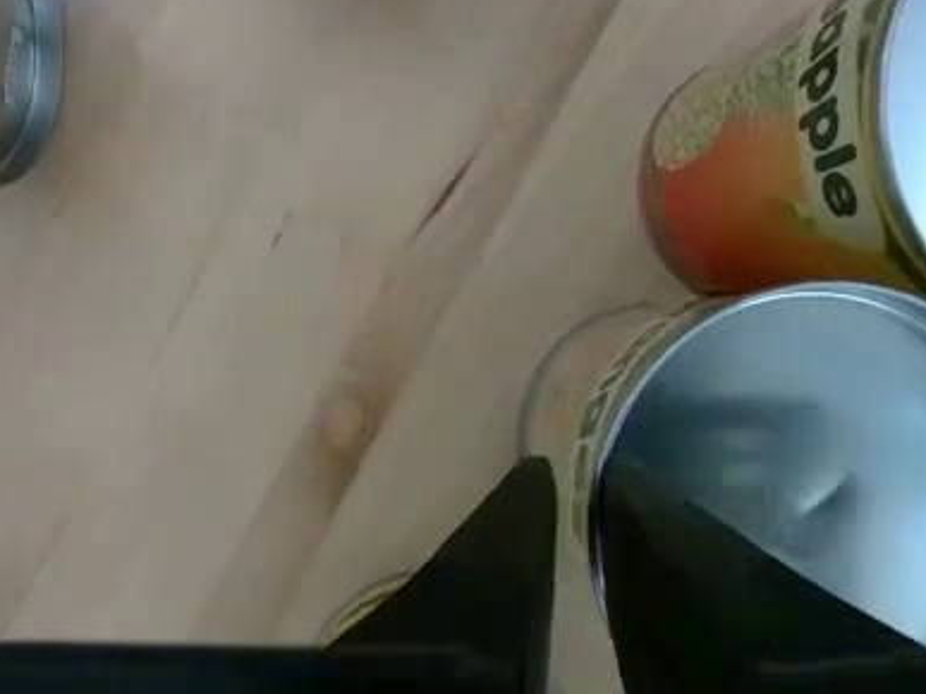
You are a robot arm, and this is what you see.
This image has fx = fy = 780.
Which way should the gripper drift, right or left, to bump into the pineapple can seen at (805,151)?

Right

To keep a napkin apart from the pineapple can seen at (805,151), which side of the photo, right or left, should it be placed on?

Left

